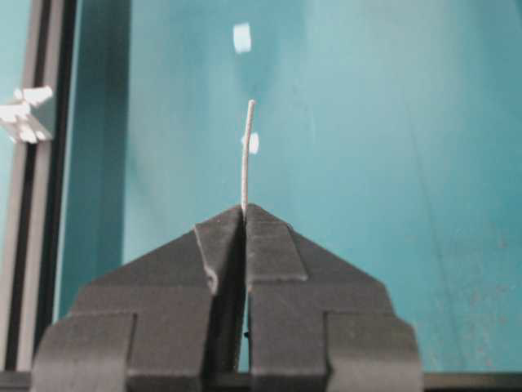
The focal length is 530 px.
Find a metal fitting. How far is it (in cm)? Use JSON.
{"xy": [24, 114], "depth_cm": 25.0}
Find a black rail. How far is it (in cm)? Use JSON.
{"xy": [33, 205], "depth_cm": 26.3}
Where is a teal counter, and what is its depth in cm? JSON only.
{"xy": [391, 123], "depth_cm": 30.6}
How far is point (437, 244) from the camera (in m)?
0.281
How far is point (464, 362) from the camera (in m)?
0.260
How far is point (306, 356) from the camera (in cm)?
6.8
